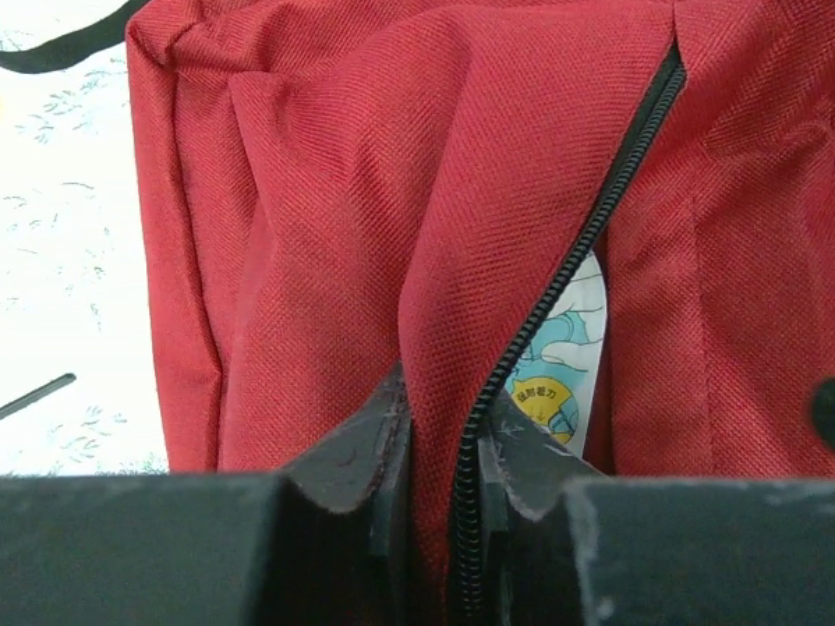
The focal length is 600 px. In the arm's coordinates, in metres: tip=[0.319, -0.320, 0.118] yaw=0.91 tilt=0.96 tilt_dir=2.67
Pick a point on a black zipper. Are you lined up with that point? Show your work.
Black zipper: pixel (467, 569)
Spot straight below the gripper: (514, 358)
Offset right in the image ≈ 0.018 m (measured in the arm's xy plane; from this camera angle, the point appears left of the landing spot)
Offset up in the image ≈ -0.028 m
Image right, in the arm's axes = (cos(yaw), sin(yaw)) = (cos(0.91), sin(0.91)) = (0.614, 0.790)
Image up, in the arm's axes = (-sin(yaw), cos(yaw)) = (-0.790, 0.614)
Move = offset right · image right + offset up · image up = 0.018 · (0.614, 0.790) + (-0.028) · (-0.790, 0.614) = (0.033, -0.003) m
New position = tip + move = (0.319, -0.320) + (0.033, -0.003) = (0.352, -0.323) m
Distance to move = √(0.033² + (-0.003)²) = 0.033 m
Lined up (within 0.02 m)? 0.033 ≥ 0.02, so no
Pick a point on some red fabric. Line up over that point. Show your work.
Red fabric: pixel (385, 99)
Spot straight below the gripper: (514, 358)
Offset right in the image ≈ -0.016 m
Offset up in the image ≈ 0.071 m
Image right, in the arm's axes = (cos(yaw), sin(yaw)) = (cos(0.91), sin(0.91)) = (0.614, 0.790)
Image up, in the arm's axes = (-sin(yaw), cos(yaw)) = (-0.790, 0.614)
Move = offset right · image right + offset up · image up = -0.016 · (0.614, 0.790) + 0.071 · (-0.790, 0.614) = (-0.066, 0.031) m
New position = tip + move = (0.319, -0.320) + (-0.066, 0.031) = (0.253, -0.289) m
Distance to move = √((-0.066)² + 0.031²) = 0.073 m
Lined up to begin with (within 0.02 m)? 0.073 ≥ 0.02, so no
